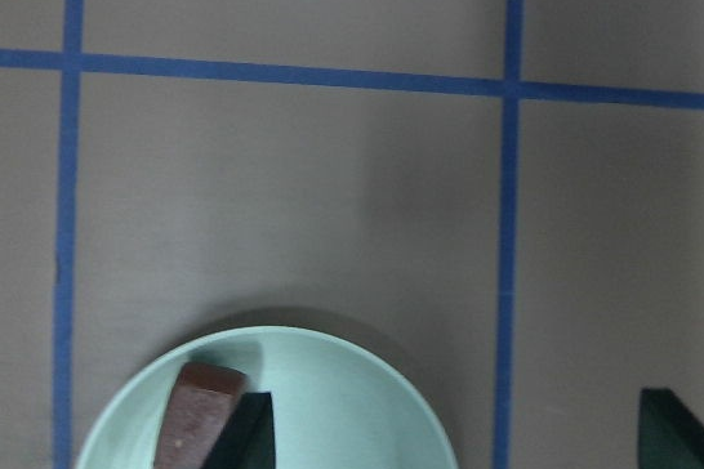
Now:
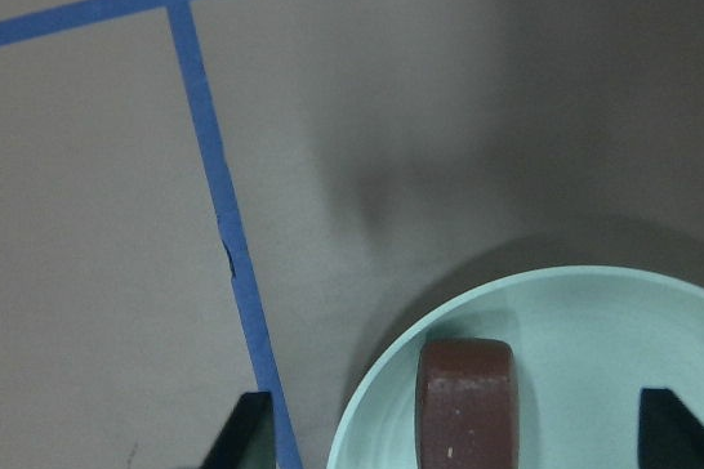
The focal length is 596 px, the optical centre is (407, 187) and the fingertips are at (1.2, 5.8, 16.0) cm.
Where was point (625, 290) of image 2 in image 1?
[343, 355]
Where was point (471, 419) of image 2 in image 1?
[199, 422]
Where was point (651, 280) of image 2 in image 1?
[360, 353]
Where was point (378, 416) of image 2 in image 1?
[140, 413]
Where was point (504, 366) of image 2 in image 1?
[233, 389]
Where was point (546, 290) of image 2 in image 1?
[288, 343]
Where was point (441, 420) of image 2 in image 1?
[177, 419]
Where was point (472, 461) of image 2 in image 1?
[193, 452]
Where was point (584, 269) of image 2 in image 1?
[317, 334]
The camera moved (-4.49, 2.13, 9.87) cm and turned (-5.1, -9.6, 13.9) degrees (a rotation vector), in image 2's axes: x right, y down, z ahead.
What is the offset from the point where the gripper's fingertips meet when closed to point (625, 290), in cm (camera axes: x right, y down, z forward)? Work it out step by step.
Match in image 1: (343, 355)
Lens distortion: small
With the camera's turn undone = (343, 355) rotated by (5.1, 9.6, -13.9) degrees = (478, 298)
Shift in x = 478 - 625 = -147 px
Pixels from centre = 478 - 407 = 71 px
Depth = (focal length · move right - pixels from centre · move ahead) / shift = (596 · (-4.49) - 71 · 9.87) / (-147) = (-2676.04 - 700.77) / (-147) = -3376.81 / (-147) = 23.0 cm
Right of the camera = (x - centre x) · depth / focal length = (625 - 407) · 23.0 / 596 = 8.4 cm
Down from the camera = (y - centre y) · depth / focal length = (290 - 187) · 23.0 / 596 = 4.0 cm
Offset = (right, down, depth) - fingertips = (8.4, 4.0, 23.0) - (1.2, 5.8, 16.0) = (7.2, -1.8, 7.0) cm
If I closed now, would that point be between the fingertips? no
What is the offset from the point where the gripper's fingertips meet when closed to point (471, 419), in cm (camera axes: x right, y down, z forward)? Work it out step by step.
Match in image 1: (199, 422)
Lens distortion: small
With the camera's turn undone = (199, 422) rotated by (5.1, 9.6, -13.9) degrees = (361, 384)
Shift in x = 361 - 471 = -110 px
Pixels from centre = 361 - 407 = -46 px
Depth = (focal length · move right - pixels from centre · move ahead) / shift = (596 · (-4.49) - (-46) · 9.87) / (-110) = (-2676.04 - (-454.02)) / (-110) = -2222.02 / (-110) = 20.2 cm
Right of the camera = (x - centre x) · depth / focal length = (471 - 407) · 20.2 / 596 = 2.2 cm
Down from the camera = (y - centre y) · depth / focal length = (419 - 187) · 20.2 / 596 = 7.9 cm
Offset = (right, down, depth) - fingertips = (2.2, 7.9, 20.2) - (1.2, 5.8, 16.0) = (1.0, 2.1, 4.2) cm
If I closed now, would that point be between the fingertips? no
